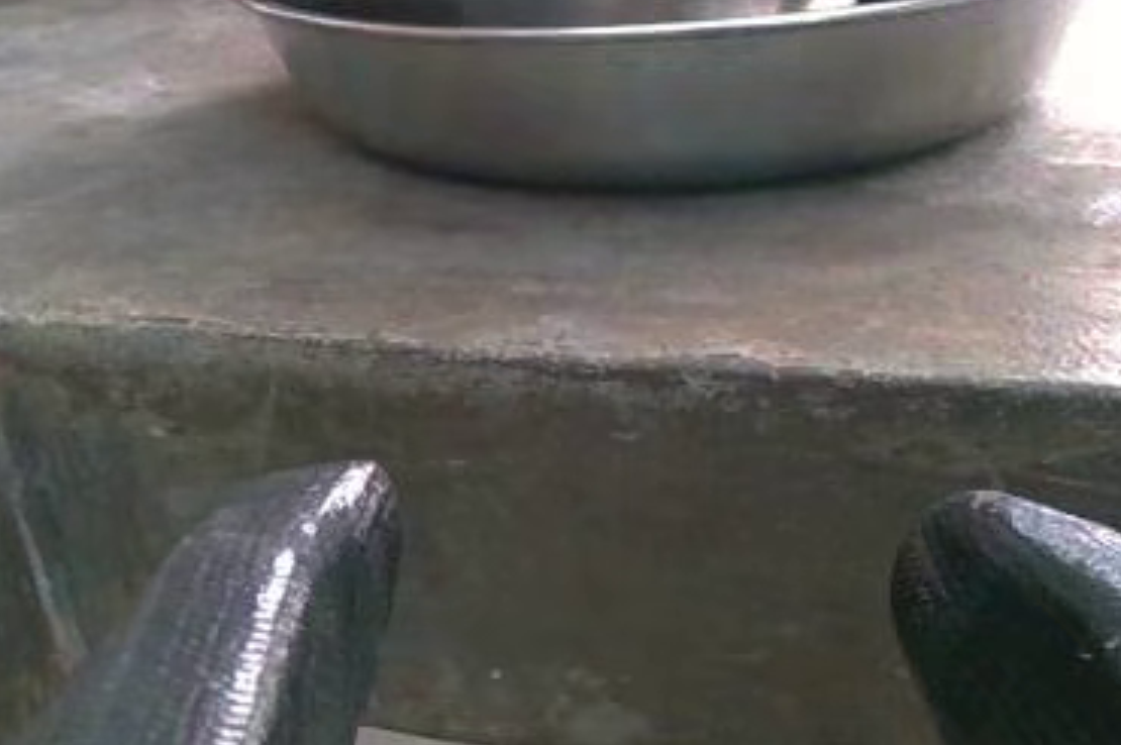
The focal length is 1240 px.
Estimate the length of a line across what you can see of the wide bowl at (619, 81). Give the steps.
True size ≈ 14.7 cm
Endpoints: (297, 90), (1045, 71)
Apparent size = sqrt((1045 - 297)^2 + (90 - 71)^2) = 748 px
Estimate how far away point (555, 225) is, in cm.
20.9
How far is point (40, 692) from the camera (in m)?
0.216
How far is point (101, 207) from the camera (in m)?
0.231
